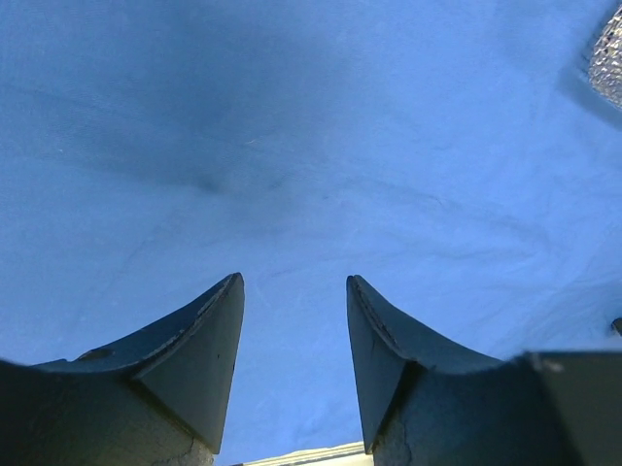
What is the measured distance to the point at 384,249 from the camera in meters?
0.253

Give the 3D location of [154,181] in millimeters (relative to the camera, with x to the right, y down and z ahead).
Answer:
(-70, -25, 172)

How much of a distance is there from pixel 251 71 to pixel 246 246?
94 mm

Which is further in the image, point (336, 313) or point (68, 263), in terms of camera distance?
point (336, 313)

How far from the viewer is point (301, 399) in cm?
36.3

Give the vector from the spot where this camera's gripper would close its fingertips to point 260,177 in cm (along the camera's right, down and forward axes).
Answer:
(-1.9, -4.7, 3.8)

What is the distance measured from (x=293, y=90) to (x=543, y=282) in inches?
12.52

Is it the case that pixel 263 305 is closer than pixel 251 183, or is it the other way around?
pixel 251 183

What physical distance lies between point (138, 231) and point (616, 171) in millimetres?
328

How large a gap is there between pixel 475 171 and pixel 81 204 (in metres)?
0.215

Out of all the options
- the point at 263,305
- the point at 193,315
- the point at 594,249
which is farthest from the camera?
the point at 594,249

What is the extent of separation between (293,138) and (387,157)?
56 mm

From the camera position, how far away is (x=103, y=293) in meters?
0.205

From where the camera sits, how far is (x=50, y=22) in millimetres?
124

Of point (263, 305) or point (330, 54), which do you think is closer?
point (330, 54)

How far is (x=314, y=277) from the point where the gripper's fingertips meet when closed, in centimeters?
10.1

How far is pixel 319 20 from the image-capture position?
0.149 m

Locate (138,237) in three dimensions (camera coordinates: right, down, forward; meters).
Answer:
(-0.084, 0.000, 0.188)

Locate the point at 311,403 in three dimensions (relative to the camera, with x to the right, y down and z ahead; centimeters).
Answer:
(0.2, 16.3, 37.5)

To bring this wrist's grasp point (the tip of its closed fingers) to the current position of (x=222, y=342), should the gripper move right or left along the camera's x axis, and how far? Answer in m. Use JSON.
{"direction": "left", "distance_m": 0.020}

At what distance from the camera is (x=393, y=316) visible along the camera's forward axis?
100 mm

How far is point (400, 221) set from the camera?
24.1 cm

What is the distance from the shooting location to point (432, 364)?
64mm

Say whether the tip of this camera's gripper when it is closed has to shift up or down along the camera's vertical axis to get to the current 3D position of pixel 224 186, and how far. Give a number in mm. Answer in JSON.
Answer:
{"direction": "up", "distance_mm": 42}

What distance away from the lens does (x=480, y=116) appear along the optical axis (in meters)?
0.206

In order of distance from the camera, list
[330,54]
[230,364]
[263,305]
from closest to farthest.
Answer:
[230,364] < [330,54] < [263,305]

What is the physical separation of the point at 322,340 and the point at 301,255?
10.1 centimetres
